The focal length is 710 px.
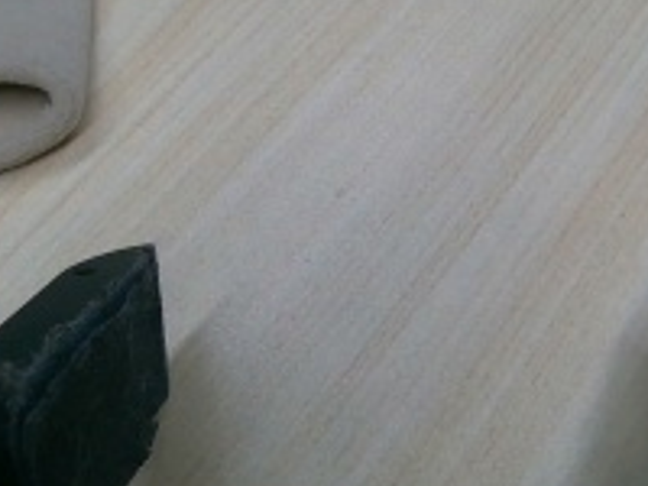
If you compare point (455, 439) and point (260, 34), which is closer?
point (455, 439)

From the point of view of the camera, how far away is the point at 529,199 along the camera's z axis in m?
0.118

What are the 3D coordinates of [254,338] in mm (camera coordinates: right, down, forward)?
(-11, 15, 110)

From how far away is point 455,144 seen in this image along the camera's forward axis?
12.4 cm

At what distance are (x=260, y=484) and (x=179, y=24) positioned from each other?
0.294 feet

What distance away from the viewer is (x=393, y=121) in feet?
0.418

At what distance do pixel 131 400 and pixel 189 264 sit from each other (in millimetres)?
38

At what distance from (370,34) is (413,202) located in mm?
39

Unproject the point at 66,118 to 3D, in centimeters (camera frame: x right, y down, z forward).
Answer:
(-4.4, -2.2, 12.6)

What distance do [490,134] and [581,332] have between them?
0.039 m

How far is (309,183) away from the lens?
123mm

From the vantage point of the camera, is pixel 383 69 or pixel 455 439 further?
pixel 383 69

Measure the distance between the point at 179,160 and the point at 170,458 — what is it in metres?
0.051

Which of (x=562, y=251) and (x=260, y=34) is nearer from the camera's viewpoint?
(x=562, y=251)

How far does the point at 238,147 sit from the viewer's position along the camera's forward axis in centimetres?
12.7

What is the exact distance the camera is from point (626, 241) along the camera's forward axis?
113mm

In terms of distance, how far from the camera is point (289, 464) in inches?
3.99

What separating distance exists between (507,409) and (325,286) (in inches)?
1.34

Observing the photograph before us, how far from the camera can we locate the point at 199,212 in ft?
0.398

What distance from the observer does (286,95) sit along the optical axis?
13.2 centimetres

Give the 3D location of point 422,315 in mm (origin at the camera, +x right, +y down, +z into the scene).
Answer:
(16, 11, 110)
